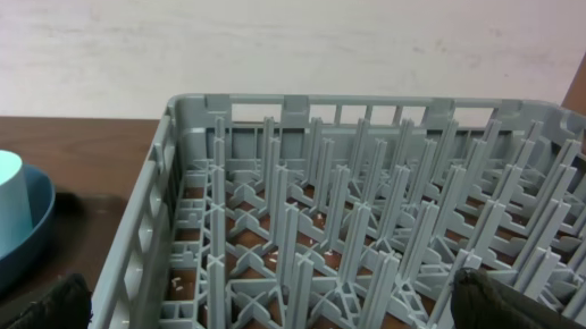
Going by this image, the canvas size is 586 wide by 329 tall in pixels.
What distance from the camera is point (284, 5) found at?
20.92 inches

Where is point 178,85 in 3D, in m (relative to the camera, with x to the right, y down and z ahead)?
(-0.181, -0.124, 0.569)

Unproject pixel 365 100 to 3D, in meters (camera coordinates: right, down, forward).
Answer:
(0.085, -0.076, 0.448)

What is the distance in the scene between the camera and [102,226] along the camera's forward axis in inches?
14.18

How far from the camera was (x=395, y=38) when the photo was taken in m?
0.573

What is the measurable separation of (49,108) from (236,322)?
50.2 cm

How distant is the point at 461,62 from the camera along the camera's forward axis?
0.603m

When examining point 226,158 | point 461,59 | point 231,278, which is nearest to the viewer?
point 231,278

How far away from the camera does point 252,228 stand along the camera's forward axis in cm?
37.2

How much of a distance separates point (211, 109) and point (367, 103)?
184 mm

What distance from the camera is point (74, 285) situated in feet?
0.276

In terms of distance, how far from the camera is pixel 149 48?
536 mm

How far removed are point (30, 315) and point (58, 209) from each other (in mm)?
369

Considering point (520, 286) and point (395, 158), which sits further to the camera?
point (395, 158)

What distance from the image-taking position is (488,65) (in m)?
0.608

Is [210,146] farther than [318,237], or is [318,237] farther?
[210,146]

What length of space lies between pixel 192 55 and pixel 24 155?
0.272 m

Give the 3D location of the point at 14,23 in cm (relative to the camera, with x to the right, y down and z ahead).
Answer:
(-40.1, -20.4, 49.5)

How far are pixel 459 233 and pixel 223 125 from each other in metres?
0.278

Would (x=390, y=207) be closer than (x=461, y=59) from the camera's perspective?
Yes

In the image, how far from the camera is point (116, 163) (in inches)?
18.30

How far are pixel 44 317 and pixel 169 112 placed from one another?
1.073 ft

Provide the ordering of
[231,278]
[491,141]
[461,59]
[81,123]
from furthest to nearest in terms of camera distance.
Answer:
[461,59], [81,123], [491,141], [231,278]
